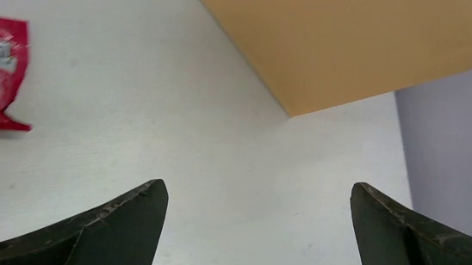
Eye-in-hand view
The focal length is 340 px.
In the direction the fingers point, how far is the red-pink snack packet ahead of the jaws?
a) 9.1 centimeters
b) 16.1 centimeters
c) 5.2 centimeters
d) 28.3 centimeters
b

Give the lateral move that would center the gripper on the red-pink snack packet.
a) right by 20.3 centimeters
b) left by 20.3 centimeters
b

